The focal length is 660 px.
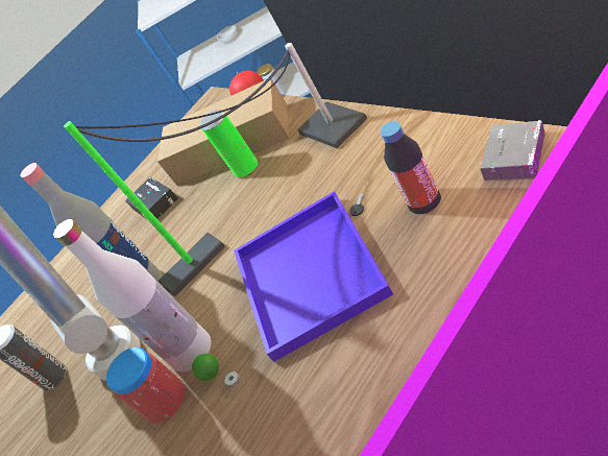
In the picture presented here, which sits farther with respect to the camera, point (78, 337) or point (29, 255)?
point (78, 337)

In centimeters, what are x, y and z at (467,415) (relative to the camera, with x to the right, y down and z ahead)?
(18.4, 21.2, 74.9)

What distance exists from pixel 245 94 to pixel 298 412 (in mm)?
698

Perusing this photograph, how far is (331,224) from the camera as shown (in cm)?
107.5

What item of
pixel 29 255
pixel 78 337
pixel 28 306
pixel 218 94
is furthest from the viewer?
pixel 218 94

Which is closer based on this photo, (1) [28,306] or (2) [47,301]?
(2) [47,301]

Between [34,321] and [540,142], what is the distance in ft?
3.17

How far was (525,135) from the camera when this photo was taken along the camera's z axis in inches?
38.65

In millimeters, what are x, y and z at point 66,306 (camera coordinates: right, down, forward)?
(-353, 116, 976)

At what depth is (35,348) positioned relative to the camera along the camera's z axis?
3.541 ft

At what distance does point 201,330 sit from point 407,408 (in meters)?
0.44

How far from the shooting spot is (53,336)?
121.4 cm

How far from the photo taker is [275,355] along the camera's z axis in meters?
0.94

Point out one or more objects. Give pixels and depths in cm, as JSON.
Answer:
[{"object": "ball", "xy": [205, 366], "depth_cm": 94.9}, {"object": "box", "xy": [513, 150], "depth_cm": 97.1}, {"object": "tray", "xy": [309, 277], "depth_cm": 102.0}, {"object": "jar", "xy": [145, 384], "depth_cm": 90.8}]

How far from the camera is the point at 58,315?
3.208 ft

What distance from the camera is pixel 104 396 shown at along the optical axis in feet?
3.45

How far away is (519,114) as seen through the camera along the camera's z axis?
142.8cm

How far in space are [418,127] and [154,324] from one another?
552 millimetres
